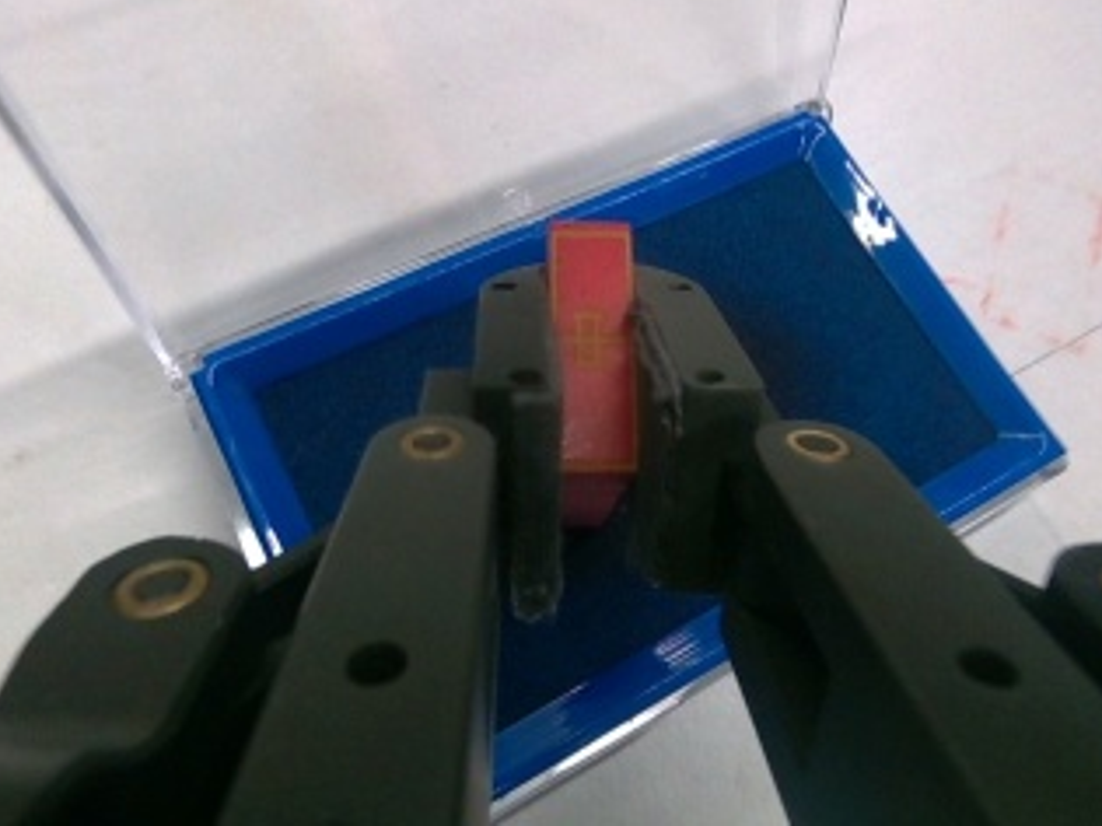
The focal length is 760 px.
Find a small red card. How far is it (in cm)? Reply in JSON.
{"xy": [592, 362], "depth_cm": 10.6}
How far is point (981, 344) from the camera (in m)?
0.141
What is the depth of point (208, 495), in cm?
13.4
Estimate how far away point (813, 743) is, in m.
0.068
